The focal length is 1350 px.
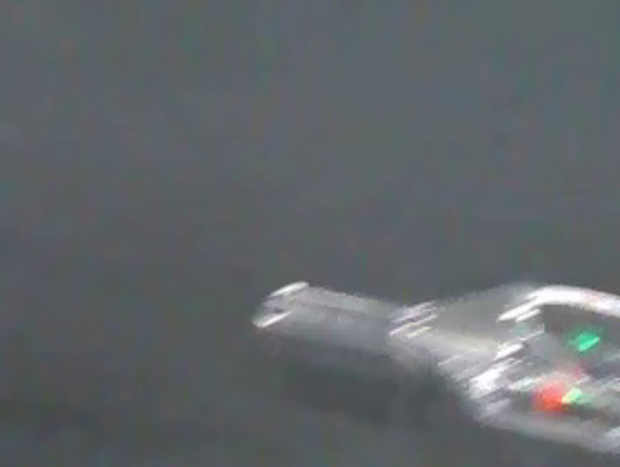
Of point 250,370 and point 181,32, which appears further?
point 181,32

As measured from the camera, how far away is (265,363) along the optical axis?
34.8 centimetres

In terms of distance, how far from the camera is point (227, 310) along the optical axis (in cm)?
35.8

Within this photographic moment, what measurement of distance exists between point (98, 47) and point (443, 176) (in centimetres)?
11.5

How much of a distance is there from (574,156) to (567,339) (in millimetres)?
74

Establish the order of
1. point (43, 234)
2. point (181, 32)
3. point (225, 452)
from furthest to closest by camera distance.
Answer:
point (181, 32)
point (43, 234)
point (225, 452)

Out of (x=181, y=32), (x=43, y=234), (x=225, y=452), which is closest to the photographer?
(x=225, y=452)

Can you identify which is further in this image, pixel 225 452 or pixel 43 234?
pixel 43 234

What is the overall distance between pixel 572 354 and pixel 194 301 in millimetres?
98

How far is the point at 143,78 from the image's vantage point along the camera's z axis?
0.413 metres

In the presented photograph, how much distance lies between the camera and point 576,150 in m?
0.406

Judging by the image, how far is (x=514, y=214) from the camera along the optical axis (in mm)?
388

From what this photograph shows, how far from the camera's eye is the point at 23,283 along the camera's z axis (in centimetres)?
35.9

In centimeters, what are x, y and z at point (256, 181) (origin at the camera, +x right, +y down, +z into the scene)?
(-1.5, -1.5, 38.9)

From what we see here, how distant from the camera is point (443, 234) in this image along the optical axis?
38.1 centimetres

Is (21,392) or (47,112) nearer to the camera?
(21,392)

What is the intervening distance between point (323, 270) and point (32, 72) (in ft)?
0.376

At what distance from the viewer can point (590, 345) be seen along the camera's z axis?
35.0 cm

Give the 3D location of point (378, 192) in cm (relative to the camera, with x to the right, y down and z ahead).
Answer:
(2.0, -1.2, 39.0)

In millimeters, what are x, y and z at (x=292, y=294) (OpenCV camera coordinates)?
(-5, 16, 359)

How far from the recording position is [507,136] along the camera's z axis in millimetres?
408

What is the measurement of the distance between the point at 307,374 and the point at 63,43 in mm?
144

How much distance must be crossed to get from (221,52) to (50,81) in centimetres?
5.4
